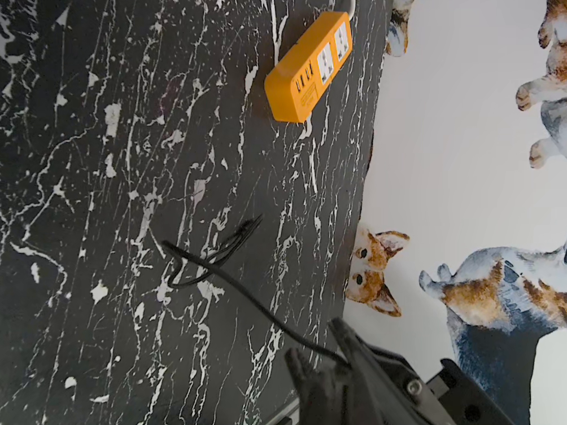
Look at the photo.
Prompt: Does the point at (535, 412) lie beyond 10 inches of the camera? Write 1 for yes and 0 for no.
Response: 1

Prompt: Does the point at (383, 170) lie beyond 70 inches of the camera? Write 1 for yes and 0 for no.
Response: 0

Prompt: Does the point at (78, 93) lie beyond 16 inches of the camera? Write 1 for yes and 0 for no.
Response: 0

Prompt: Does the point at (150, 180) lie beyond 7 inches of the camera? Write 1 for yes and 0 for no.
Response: 1

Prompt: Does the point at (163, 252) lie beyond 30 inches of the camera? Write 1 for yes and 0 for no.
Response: 0

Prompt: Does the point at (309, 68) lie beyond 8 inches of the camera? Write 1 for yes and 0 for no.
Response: 1

